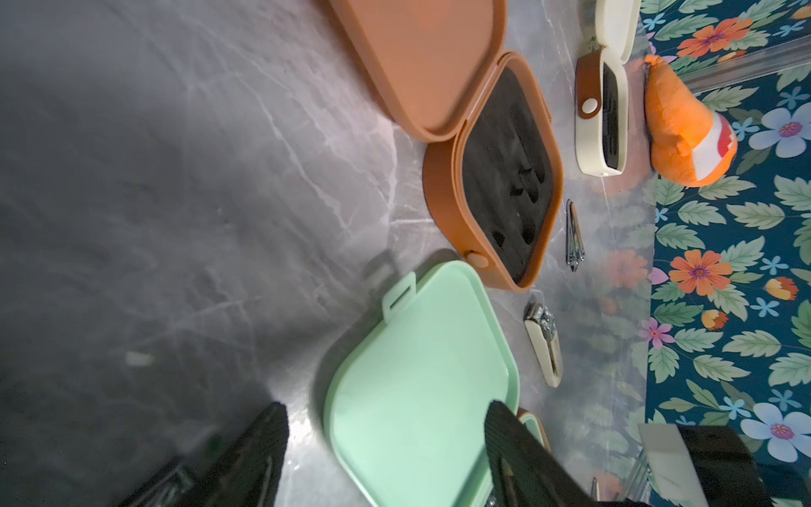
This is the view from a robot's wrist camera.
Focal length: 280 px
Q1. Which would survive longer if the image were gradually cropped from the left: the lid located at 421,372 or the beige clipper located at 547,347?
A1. the beige clipper

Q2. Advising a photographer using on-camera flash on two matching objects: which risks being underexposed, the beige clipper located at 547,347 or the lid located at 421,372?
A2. the beige clipper

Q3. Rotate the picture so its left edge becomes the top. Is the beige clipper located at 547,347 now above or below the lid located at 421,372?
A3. below

